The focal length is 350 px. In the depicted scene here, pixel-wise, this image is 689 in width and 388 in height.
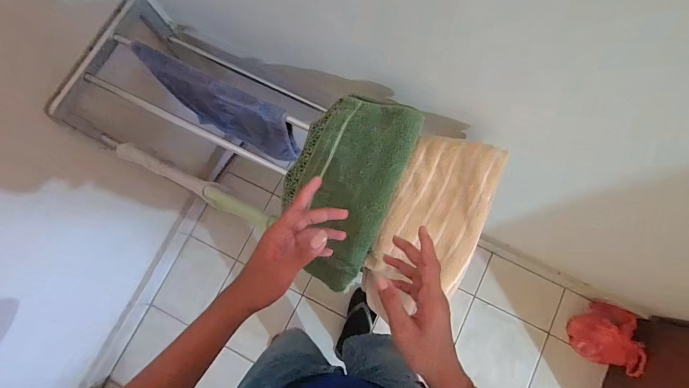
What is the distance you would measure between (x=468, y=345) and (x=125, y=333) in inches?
49.05

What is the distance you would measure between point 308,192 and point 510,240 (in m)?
1.065

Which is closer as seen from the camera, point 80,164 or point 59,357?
point 80,164

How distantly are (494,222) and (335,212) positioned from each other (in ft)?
3.263

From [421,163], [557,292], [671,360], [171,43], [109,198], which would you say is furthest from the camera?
[557,292]

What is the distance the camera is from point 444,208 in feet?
1.896

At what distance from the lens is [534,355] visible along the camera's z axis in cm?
128.3

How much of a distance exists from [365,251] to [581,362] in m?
1.245

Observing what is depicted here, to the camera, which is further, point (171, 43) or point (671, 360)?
point (671, 360)

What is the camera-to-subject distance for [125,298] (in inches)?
47.52

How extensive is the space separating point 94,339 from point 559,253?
153.4cm

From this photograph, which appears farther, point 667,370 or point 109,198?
point 667,370

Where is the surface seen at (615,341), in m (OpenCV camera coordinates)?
(0.921, 0.503, 1.199)

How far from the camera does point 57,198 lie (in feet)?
2.668

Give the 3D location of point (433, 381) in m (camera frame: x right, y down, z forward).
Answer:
(0.094, 0.197, 0.371)

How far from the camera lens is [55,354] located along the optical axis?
1.006 meters

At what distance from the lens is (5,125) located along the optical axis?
68.6 cm

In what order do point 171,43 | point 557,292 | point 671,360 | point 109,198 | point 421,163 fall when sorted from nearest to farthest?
point 421,163 → point 171,43 → point 109,198 → point 671,360 → point 557,292

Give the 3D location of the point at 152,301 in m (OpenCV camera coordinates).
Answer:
(-0.731, 0.410, 1.345)

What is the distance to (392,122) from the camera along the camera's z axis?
23.29 inches

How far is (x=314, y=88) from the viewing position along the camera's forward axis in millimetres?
896

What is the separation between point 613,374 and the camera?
1.230m

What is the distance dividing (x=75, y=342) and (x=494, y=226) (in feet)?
4.604
